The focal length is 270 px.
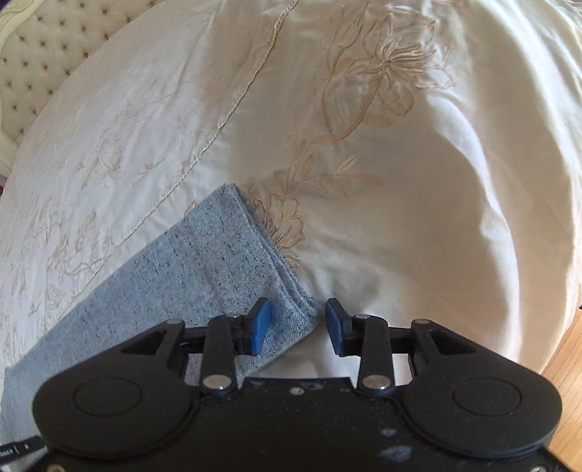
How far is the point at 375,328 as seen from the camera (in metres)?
0.086

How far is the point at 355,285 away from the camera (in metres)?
0.175

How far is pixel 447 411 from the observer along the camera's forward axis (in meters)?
0.041

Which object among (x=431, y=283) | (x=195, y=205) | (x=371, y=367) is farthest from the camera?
(x=195, y=205)

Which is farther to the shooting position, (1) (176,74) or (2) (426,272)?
(1) (176,74)

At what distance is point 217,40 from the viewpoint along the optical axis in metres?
0.356

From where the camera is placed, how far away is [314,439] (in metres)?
0.039

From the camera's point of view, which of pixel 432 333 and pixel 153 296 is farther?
pixel 153 296

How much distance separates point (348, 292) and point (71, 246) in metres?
0.430

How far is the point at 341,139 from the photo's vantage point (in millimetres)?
185

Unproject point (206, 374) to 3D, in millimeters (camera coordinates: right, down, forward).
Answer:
(-23, 34, 57)

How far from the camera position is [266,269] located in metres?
0.196

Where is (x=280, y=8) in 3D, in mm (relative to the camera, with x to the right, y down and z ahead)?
(-25, -286, 241)

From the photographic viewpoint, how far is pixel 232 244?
8.61 inches

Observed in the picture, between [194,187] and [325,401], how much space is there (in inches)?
11.15

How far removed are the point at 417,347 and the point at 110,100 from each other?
2.905 feet

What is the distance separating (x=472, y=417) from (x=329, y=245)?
0.513ft
